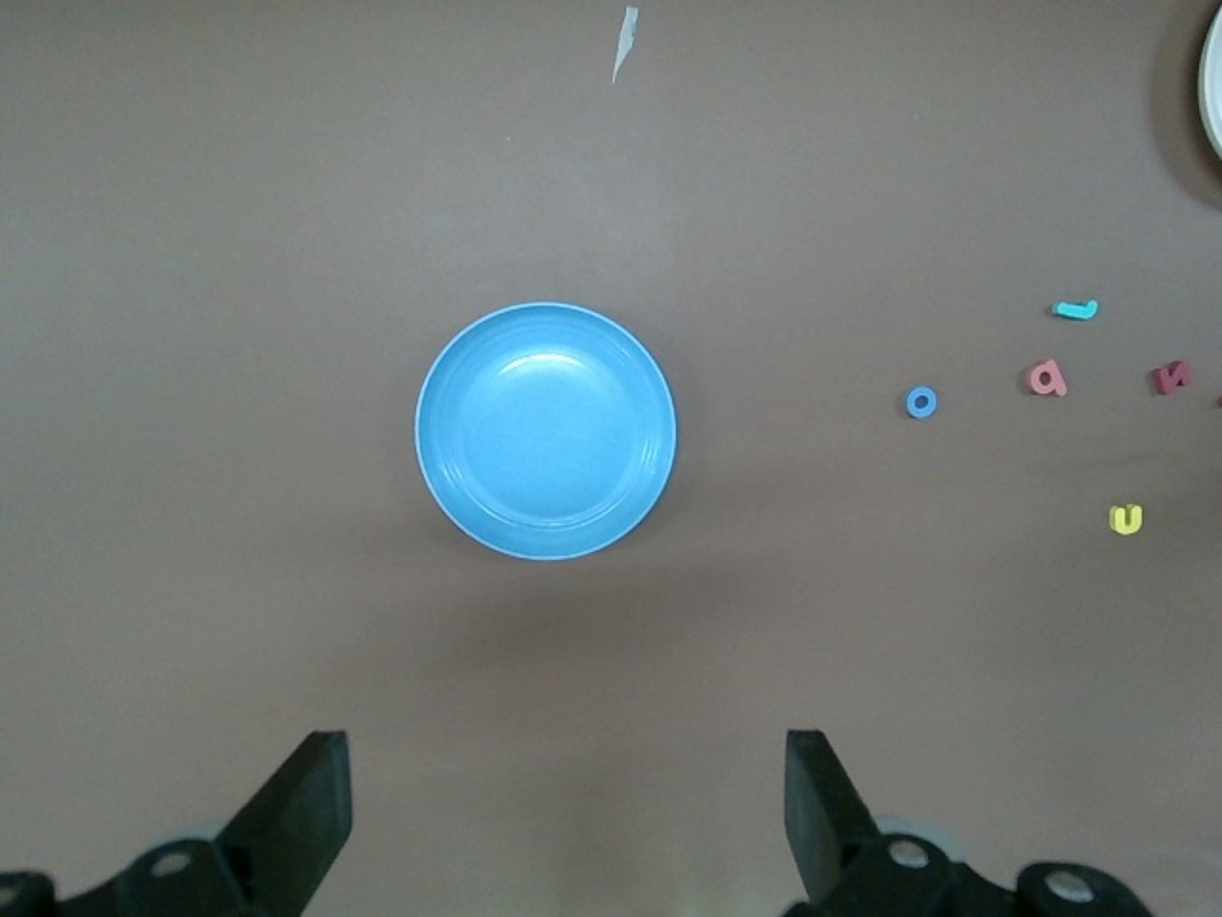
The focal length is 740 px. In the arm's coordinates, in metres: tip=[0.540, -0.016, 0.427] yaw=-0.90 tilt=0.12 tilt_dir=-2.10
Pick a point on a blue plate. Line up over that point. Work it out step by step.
Blue plate: pixel (548, 430)
Going straight down, the gripper lands at: (580, 439)
Offset right in the picture: about -0.024 m
Offset up in the picture: about 0.007 m
Picture right, in the arm's axes = (cos(yaw), sin(yaw)) = (cos(-0.90), sin(-0.90)) = (0.622, -0.783)
Picture up, in the arm's axes = (-sin(yaw), cos(yaw)) = (0.783, 0.622)
Move = offset right * picture right + offset up * picture up = -0.024 * (0.622, -0.783) + 0.007 * (0.783, 0.622) = (-0.009, 0.023) m
Goal = tip + move = (0.540, -0.016) + (-0.009, 0.023) = (0.531, 0.007) m
Length of the move = sqrt((-0.009)^2 + 0.023^2) = 0.025 m
Lined up already (within 0.02 m)? 0.025 >= 0.02, so no
